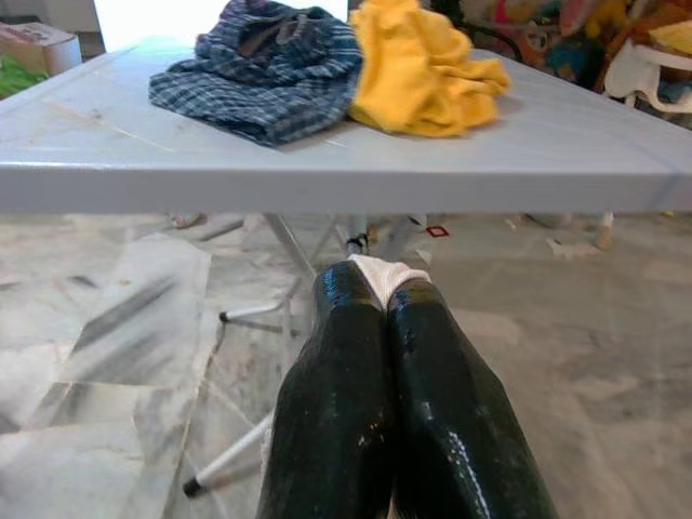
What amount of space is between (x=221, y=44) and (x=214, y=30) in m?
0.026

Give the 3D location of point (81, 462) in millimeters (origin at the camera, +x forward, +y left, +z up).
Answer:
(925, 576, -436)

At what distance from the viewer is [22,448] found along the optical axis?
94.5cm

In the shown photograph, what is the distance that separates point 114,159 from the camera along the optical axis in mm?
363

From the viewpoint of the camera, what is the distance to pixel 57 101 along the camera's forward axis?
47.5 cm

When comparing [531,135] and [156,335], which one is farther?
[156,335]

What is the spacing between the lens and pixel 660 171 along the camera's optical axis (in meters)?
0.429

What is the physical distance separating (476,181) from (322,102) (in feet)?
0.582

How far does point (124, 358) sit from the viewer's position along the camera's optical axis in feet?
3.821

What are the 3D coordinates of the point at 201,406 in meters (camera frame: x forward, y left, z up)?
(1.056, 0.363, -0.360)

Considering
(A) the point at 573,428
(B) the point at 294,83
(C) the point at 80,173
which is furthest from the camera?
(A) the point at 573,428

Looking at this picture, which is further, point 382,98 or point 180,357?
point 180,357

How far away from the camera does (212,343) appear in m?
1.229

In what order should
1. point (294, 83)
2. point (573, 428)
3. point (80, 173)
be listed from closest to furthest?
point (80, 173), point (294, 83), point (573, 428)

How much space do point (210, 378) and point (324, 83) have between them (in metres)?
0.885

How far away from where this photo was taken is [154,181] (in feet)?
1.197

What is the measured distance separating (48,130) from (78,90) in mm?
145

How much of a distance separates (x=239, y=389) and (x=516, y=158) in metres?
0.921

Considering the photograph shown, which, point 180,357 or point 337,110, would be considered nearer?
point 337,110

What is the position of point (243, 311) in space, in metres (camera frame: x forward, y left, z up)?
(1.289, 0.317, -0.159)

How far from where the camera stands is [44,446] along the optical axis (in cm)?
95.1

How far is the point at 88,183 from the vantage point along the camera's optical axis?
0.360 meters

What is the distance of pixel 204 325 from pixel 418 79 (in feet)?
3.454
